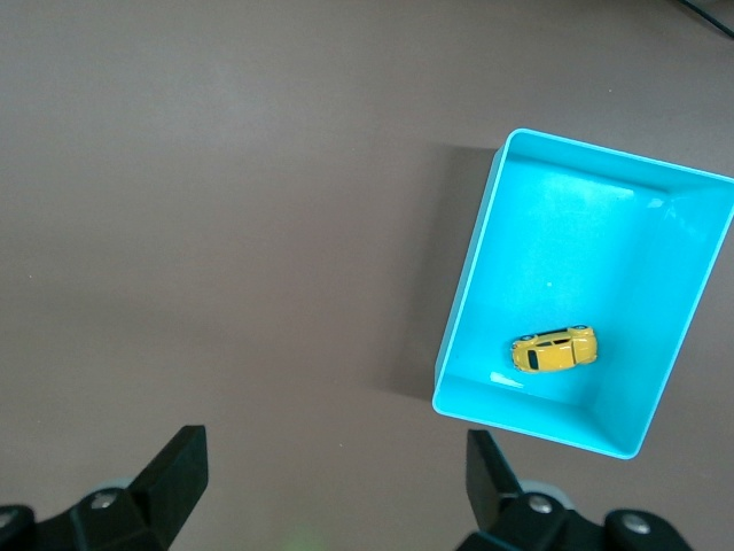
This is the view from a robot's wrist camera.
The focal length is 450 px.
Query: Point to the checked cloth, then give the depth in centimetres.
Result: No checked cloth in view, so I can't say.
